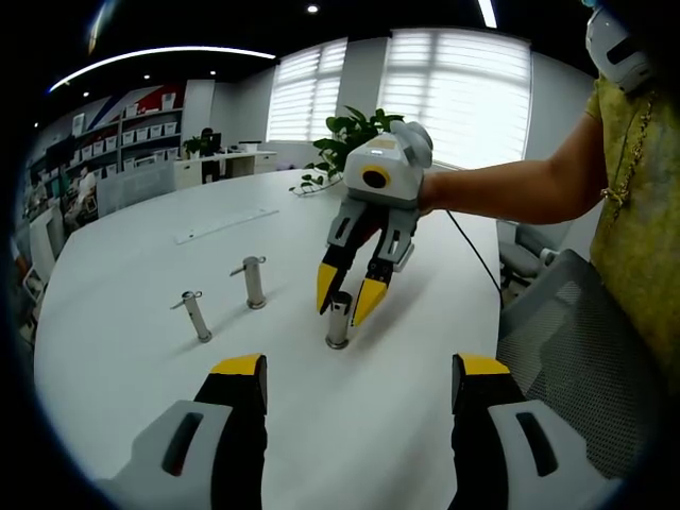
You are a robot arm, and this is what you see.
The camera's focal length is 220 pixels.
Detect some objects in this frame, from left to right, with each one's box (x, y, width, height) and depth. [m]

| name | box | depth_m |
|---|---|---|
| silver metal pin | [171, 291, 40, 52] | 0.170 |
| white desk | [174, 151, 102, 38] | 1.982 |
| green potted plant | [183, 136, 24, 23] | 2.177 |
| silver metal pin | [230, 256, 37, 53] | 0.258 |
| white window blind | [267, 39, 79, 102] | 2.745 |
| green potted plant | [289, 105, 115, 91] | 0.783 |

